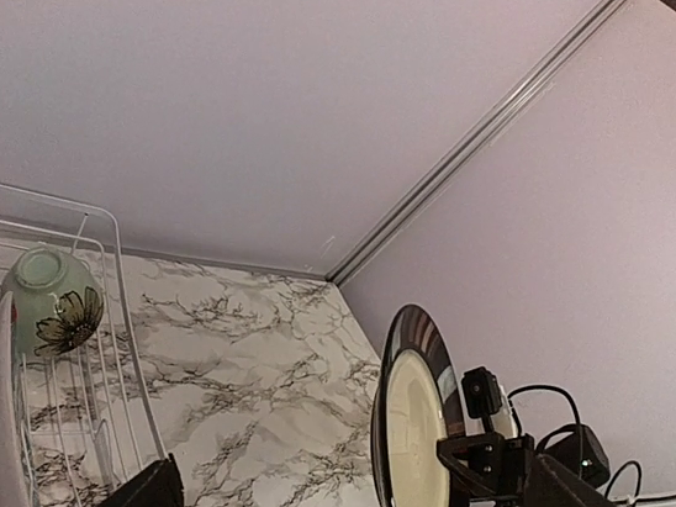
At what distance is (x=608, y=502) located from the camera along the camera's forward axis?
0.200 ft

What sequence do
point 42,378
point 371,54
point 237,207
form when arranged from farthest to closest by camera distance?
1. point 237,207
2. point 371,54
3. point 42,378

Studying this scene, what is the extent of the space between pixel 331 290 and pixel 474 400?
50.4cm

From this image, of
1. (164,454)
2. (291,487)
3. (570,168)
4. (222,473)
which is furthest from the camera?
(570,168)

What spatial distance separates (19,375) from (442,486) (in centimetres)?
42.0

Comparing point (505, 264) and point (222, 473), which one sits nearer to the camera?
point (222, 473)

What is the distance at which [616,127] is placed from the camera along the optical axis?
61.9 cm

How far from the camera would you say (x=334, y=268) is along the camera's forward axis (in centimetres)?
91.9

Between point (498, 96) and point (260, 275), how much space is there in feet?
1.860

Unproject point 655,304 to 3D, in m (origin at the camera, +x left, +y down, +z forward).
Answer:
(-0.525, 0.078, 0.547)

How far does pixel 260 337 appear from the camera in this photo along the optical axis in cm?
62.2

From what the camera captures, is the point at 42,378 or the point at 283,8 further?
the point at 283,8

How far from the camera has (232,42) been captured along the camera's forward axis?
41.9 cm

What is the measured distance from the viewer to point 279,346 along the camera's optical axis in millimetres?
637

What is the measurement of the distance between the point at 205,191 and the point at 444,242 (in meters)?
0.472

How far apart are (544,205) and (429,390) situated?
1.657 feet

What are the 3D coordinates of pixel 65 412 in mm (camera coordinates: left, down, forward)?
(270, 153, 331)

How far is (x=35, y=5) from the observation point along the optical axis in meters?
0.269

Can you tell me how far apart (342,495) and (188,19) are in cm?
60.3

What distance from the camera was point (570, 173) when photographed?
2.195 ft

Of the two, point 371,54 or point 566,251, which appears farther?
point 566,251

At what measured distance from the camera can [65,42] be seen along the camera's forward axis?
315mm

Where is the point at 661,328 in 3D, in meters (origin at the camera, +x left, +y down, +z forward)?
(-0.532, 0.118, 0.534)
